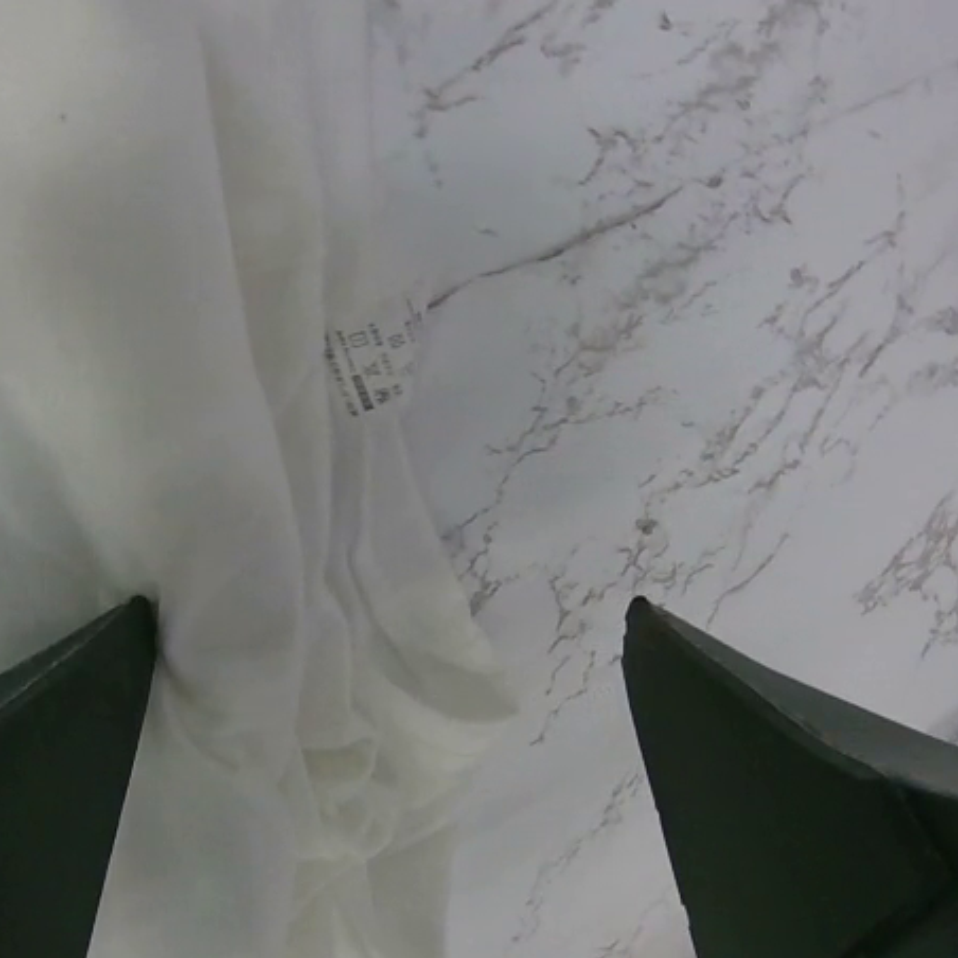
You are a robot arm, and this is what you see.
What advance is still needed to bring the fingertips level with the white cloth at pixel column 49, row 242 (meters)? Close to 0.042 meters.
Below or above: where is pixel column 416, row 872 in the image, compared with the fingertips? In the image, pixel column 416, row 872 is below the fingertips.
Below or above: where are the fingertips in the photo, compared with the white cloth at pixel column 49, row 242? In the photo, the fingertips are below the white cloth at pixel column 49, row 242.
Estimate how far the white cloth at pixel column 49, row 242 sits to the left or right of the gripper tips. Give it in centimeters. Looks like 5.5 centimeters left.
